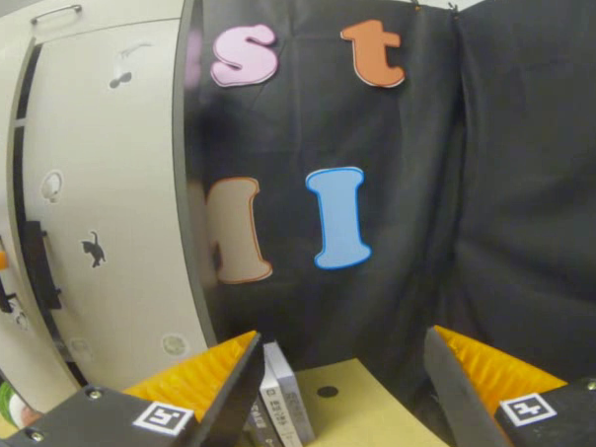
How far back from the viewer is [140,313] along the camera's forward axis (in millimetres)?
425

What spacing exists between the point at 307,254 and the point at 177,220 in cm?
50.0

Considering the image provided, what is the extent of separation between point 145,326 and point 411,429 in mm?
632

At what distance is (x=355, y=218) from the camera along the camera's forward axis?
873 millimetres

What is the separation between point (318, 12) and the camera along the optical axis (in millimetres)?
837

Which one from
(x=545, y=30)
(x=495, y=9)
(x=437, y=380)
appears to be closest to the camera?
(x=437, y=380)

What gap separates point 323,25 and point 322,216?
70.3cm

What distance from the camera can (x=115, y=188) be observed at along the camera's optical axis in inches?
15.92

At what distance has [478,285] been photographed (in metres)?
0.833

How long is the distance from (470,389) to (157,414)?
10.2 cm

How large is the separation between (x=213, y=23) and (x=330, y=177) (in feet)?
2.237

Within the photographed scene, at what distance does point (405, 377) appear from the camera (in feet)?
3.298

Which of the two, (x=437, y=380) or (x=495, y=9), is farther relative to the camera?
(x=495, y=9)

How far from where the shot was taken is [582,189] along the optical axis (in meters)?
0.531

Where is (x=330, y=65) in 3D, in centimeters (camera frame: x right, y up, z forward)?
(8.4, 53.4, 83.5)

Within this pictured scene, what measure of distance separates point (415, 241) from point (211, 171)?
2.041 ft

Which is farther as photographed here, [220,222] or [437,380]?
[220,222]

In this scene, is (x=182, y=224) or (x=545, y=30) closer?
(x=182, y=224)

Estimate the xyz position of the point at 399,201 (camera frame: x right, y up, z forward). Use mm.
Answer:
(290, 69, 872)

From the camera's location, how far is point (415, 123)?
0.853 m

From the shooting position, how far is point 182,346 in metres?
0.445

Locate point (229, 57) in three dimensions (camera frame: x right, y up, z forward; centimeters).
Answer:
(-22.0, 54.9, 80.7)

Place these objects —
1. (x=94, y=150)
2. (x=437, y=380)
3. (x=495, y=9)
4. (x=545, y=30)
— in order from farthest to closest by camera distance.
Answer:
1. (x=495, y=9)
2. (x=545, y=30)
3. (x=94, y=150)
4. (x=437, y=380)
